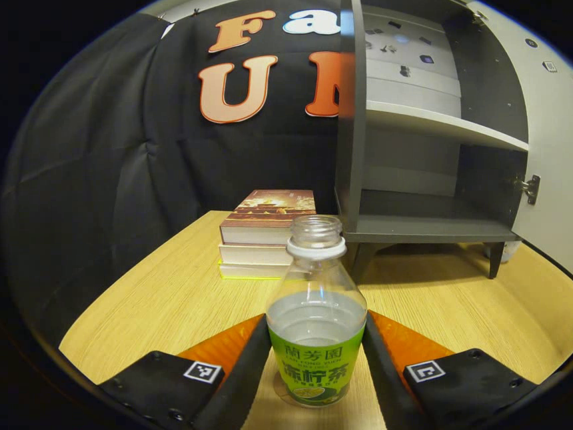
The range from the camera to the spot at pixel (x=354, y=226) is 12.2 in.
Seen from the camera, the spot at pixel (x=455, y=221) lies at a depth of 13.0 in.
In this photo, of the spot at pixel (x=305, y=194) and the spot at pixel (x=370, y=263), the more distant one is the spot at pixel (x=305, y=194).
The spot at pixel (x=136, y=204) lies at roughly 29.1 in from the camera.
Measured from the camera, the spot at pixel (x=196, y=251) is 21.1 in away.
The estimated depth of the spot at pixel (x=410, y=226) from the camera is 12.8 in.
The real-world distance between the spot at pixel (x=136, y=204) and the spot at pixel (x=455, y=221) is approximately 41.7 in.
